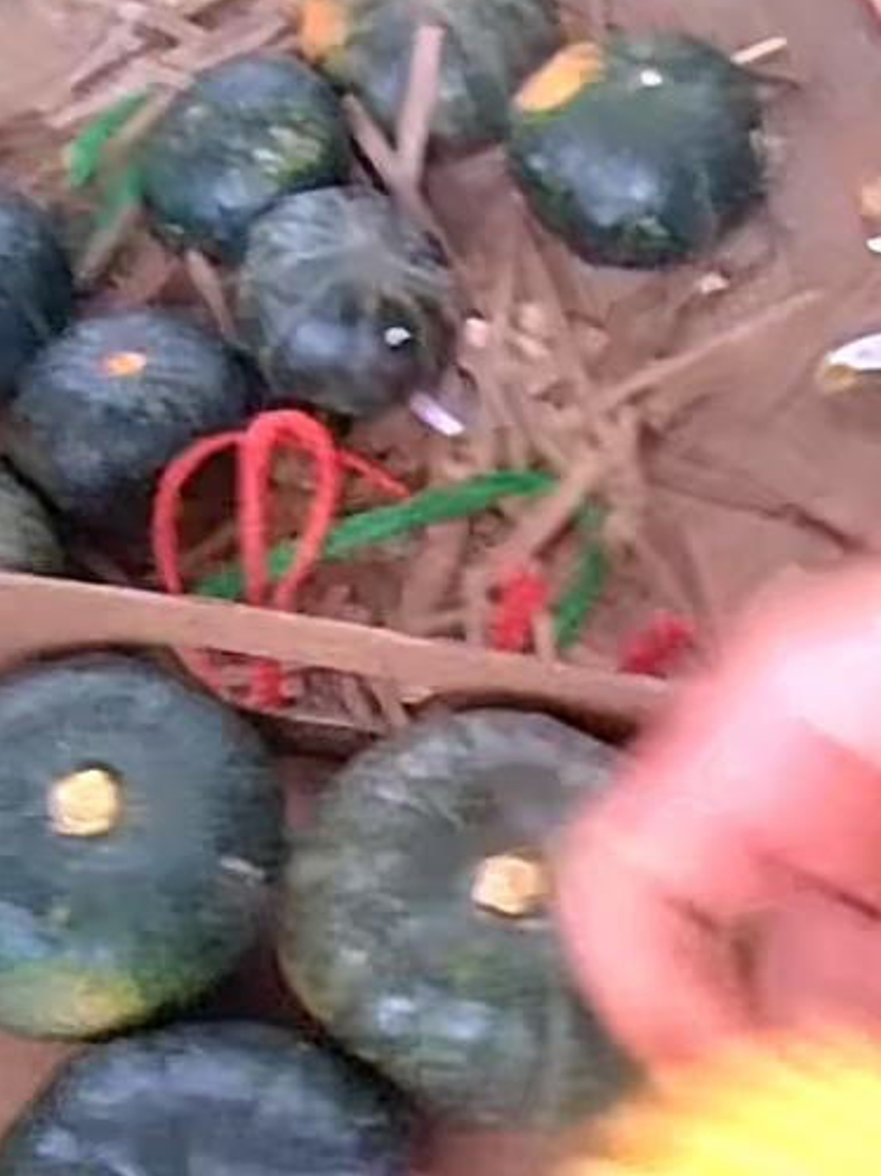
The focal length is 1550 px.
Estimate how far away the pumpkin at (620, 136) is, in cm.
52.6
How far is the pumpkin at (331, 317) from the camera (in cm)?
50.3
